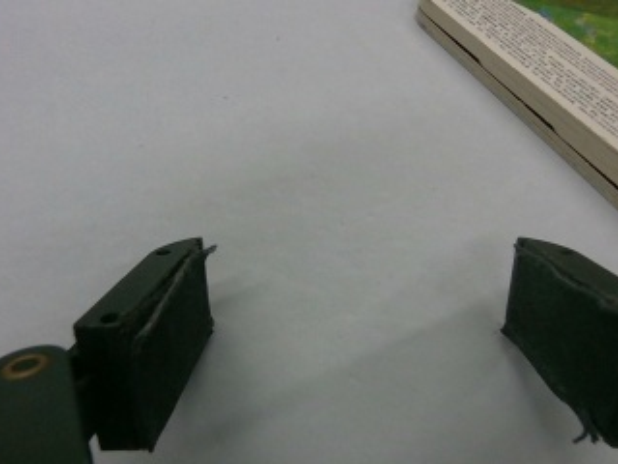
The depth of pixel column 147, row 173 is 5.1 in.
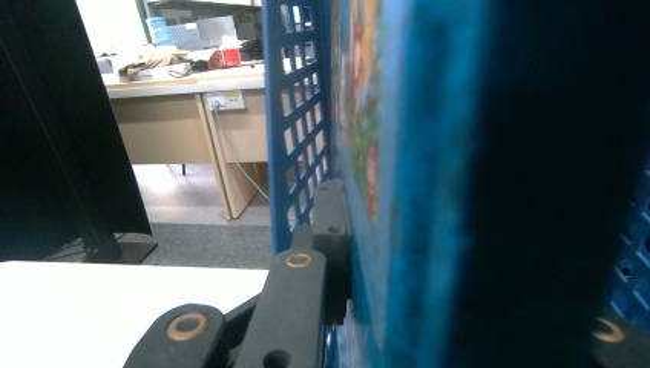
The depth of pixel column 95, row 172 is 50.9 in.
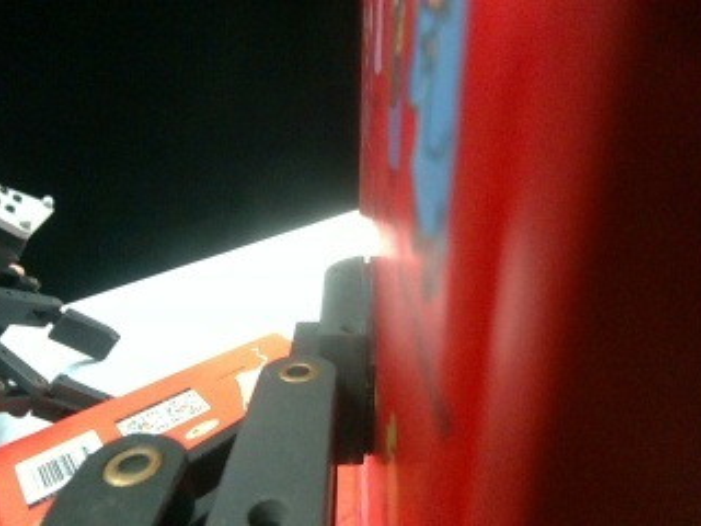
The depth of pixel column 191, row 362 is 12.9 in.
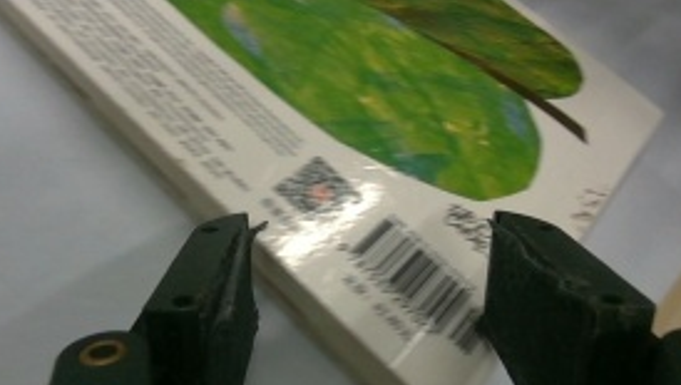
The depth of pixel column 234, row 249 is 3.3 in.
